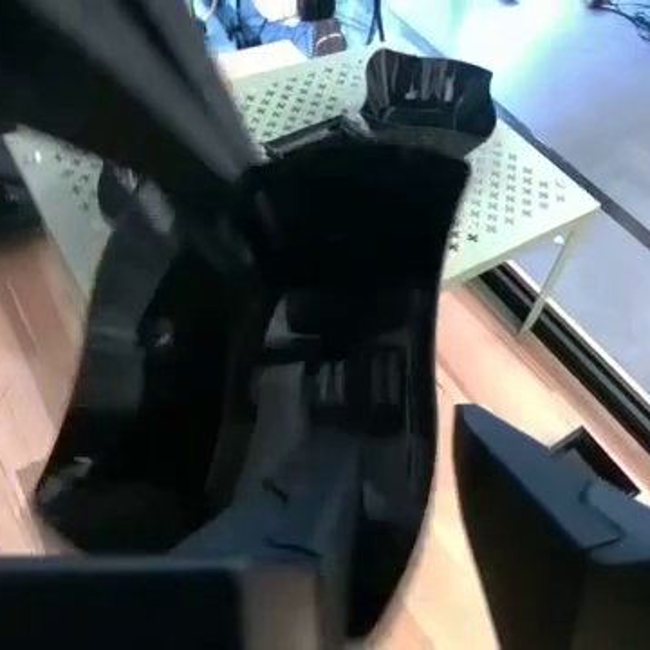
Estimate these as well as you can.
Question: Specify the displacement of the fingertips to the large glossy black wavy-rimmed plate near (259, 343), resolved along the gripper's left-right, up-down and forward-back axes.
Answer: 3.3 cm left, then 0.7 cm up, then 2.2 cm forward

